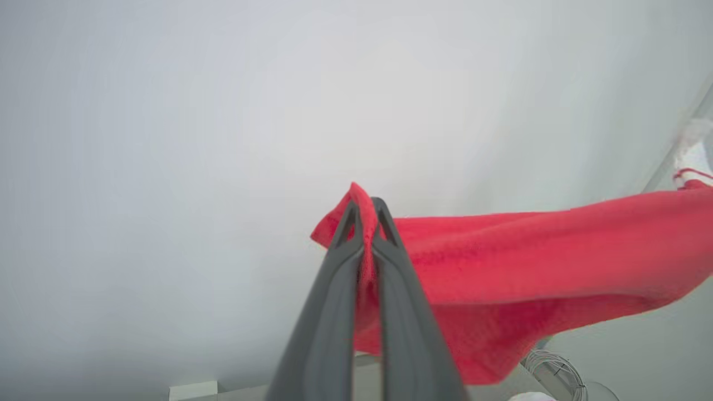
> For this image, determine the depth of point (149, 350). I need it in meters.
0.427m
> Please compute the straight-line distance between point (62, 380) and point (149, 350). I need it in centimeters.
12.4cm
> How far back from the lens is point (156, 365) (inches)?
17.2in
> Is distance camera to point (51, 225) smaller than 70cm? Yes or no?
Yes
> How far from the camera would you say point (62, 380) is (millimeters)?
376mm
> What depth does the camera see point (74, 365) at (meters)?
0.388m
